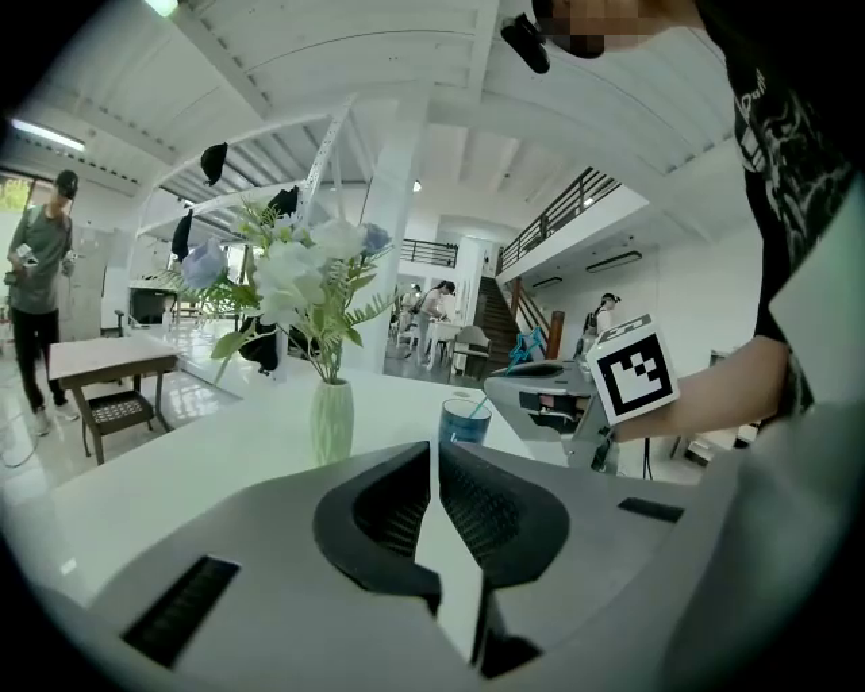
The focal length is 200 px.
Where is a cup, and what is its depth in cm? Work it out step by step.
Pixel: (465, 422)
Edges: (441, 417), (489, 421)
Size in the image = √((489 - 441)² + (421 - 417)²) = 48 px
True size ≈ 7.3 cm
Depth = focal length · true size / size in the image = 200 · 7.3 / 48 = 30.4 cm
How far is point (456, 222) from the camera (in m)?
6.722
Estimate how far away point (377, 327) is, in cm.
111.1
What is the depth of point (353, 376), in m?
0.716
